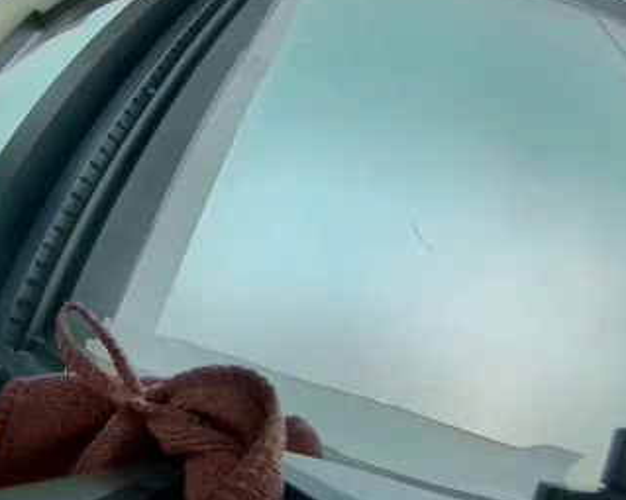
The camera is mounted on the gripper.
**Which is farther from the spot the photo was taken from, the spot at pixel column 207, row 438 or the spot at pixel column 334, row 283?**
the spot at pixel column 334, row 283

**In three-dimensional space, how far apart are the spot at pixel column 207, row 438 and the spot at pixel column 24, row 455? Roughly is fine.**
about 67 mm

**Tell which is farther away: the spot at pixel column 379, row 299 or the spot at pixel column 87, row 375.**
the spot at pixel column 379, row 299

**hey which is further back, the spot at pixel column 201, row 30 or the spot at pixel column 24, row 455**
the spot at pixel column 201, row 30

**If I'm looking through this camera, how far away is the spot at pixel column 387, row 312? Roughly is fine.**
about 196 mm

